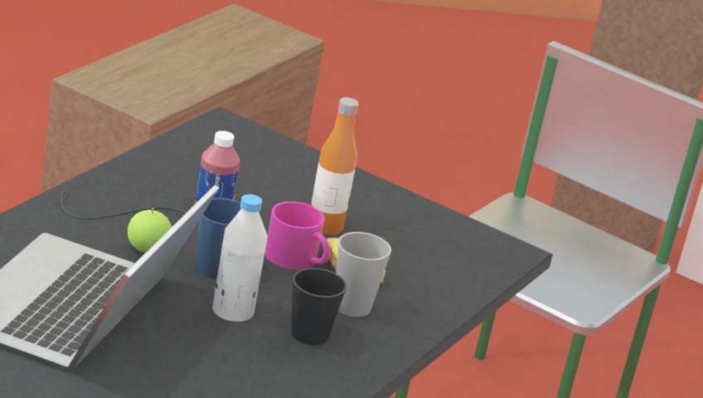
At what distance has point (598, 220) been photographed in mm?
5032

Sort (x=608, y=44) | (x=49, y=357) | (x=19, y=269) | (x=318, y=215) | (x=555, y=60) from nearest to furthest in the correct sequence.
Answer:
(x=49, y=357)
(x=19, y=269)
(x=318, y=215)
(x=555, y=60)
(x=608, y=44)

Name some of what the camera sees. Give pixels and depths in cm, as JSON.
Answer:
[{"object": "cup", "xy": [315, 304], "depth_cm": 267.7}]

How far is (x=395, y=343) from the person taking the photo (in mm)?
2766

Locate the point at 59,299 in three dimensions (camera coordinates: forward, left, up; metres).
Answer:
(2.688, 0.429, -0.148)

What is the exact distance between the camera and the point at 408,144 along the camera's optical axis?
18.056ft

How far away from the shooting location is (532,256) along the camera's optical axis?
3.080m

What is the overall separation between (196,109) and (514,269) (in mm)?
1621

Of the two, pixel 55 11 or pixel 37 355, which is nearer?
pixel 37 355

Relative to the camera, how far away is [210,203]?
2844 millimetres

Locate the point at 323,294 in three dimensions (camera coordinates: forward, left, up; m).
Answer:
(2.749, 0.042, -0.144)

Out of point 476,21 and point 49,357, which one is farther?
point 476,21

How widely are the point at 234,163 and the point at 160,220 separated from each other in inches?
7.44

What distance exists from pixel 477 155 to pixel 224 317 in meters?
2.853

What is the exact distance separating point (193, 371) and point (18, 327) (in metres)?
0.256

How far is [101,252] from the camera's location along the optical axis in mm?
2828

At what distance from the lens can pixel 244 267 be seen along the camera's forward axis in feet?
8.856

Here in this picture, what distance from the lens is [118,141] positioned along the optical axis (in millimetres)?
4389
